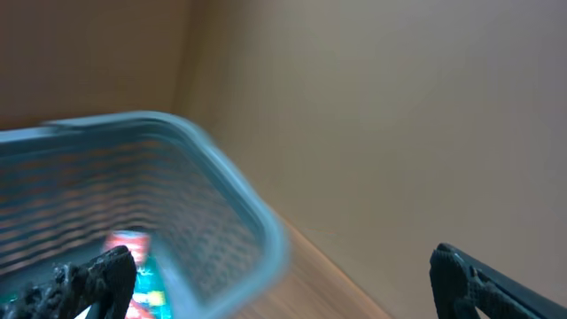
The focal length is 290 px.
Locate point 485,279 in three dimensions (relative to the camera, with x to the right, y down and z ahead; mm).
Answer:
(51, 30, 72)

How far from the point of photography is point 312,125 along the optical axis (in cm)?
62.6

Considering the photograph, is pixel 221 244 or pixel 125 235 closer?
pixel 221 244

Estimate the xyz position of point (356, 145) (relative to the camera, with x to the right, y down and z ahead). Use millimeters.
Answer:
(145, -29, 580)

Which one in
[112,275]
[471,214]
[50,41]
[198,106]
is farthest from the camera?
[198,106]

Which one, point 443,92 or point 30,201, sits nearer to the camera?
point 30,201

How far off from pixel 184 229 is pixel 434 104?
0.463m

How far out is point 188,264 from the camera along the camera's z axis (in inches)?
19.53

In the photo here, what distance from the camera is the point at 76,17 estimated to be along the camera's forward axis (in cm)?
44.6

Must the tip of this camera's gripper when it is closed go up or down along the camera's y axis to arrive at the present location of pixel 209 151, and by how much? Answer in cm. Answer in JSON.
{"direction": "up", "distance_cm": 4.7}

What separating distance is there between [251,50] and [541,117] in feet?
1.775

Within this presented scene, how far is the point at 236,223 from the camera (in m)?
0.398

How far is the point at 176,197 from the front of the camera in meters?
0.479

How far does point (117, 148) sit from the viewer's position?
408mm

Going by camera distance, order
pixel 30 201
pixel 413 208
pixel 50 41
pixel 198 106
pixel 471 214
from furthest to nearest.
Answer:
pixel 198 106
pixel 413 208
pixel 471 214
pixel 50 41
pixel 30 201

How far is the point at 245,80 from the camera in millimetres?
695

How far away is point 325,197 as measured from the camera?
2.184ft

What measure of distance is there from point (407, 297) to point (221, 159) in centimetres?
51.4

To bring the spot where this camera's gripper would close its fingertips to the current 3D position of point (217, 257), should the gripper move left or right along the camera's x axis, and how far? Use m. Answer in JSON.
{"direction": "left", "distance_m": 0.100}

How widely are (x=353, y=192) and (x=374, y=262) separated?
0.172 meters

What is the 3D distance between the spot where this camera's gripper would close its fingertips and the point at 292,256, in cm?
63.6

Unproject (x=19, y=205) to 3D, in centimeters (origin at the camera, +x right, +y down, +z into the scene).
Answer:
(-33.4, 5.7, 35.8)

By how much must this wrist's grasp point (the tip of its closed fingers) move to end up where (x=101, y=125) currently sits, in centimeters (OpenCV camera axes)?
(-23.9, -7.9, 28.0)

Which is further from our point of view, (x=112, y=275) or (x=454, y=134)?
(x=454, y=134)

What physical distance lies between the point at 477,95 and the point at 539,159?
0.125 m

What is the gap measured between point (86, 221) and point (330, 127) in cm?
46.5

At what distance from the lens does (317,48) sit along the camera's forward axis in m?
0.560
